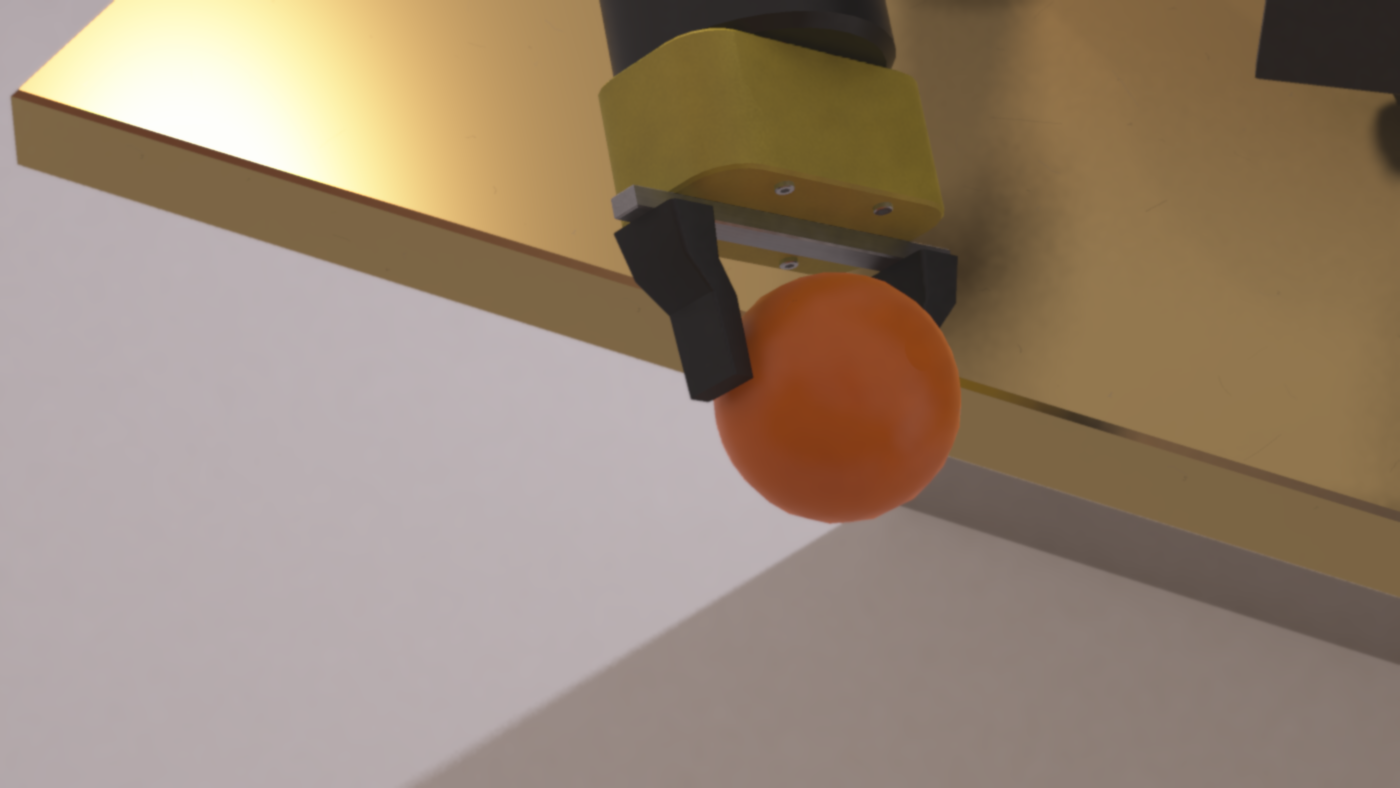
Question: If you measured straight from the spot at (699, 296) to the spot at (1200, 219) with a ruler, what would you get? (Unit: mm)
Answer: 288 millimetres.

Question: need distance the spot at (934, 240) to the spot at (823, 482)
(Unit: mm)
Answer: 247 millimetres.

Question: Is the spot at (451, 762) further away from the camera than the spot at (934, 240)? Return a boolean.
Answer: True

